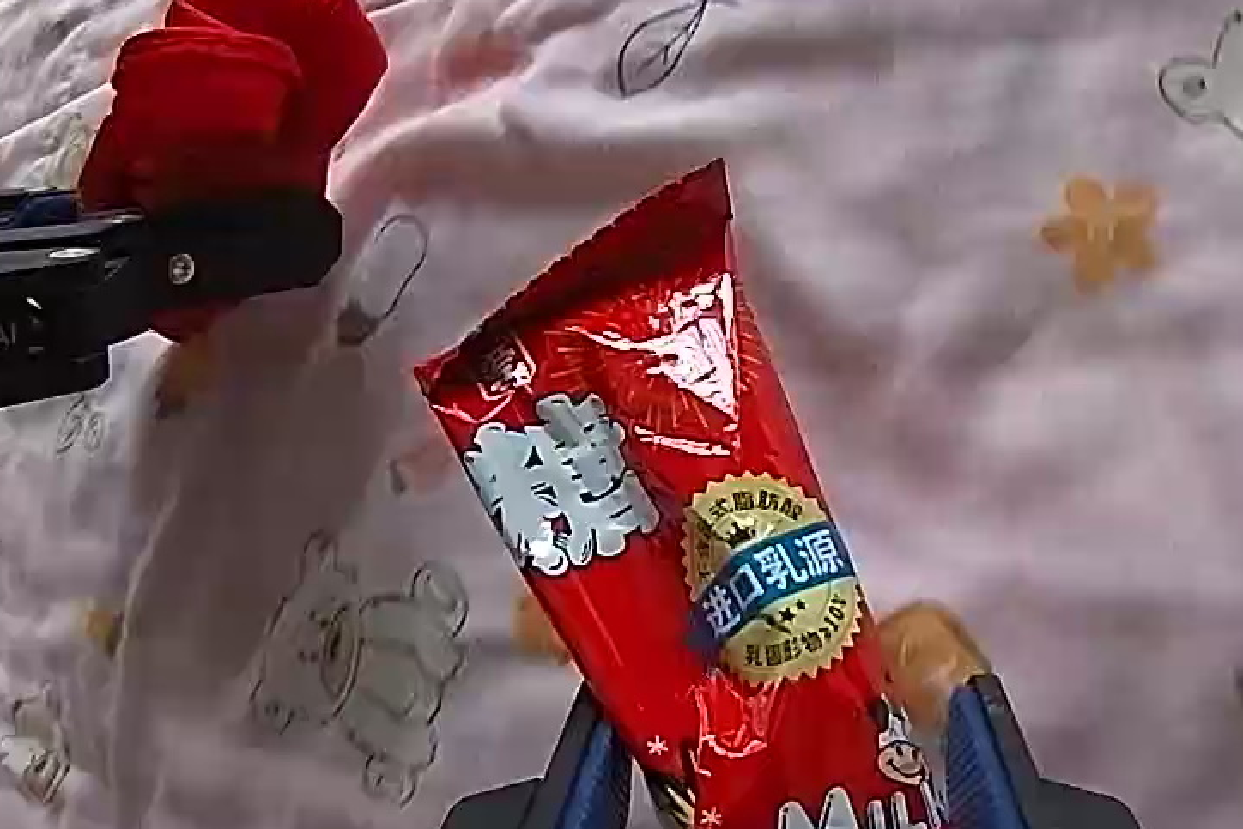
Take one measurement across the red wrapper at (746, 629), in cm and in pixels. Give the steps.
Actual size ≈ 3.1 cm
Endpoints: (590, 685), (858, 590)
Size in pixels = √((858 - 590)² + (685 - 590)²) = 284 px
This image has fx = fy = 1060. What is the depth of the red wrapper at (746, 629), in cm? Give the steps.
Distance from the camera = focal length · actual size / size in pixels = 1060 · 3.1 / 284 = 11.6 cm
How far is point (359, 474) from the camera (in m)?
0.191
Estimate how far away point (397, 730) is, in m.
0.179
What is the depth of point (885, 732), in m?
0.106
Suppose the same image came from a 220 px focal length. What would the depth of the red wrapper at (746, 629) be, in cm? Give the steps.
Distance from the camera = focal length · actual size / size in pixels = 220 · 3.1 / 284 = 2.4 cm
